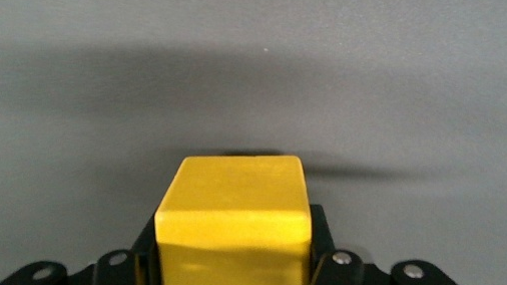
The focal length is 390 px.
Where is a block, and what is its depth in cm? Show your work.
Position in the image: (232, 237)
Edge pixels: (156, 243), (311, 243)
Span in the image = 311 - 156 = 155 px
Actual span: about 5.0 cm
Distance = focal length * actual span / span in the image = 390 * 5.0 / 155 = 12.6 cm
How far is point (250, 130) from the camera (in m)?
0.175
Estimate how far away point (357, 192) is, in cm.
18.0
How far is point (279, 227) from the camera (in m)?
0.125
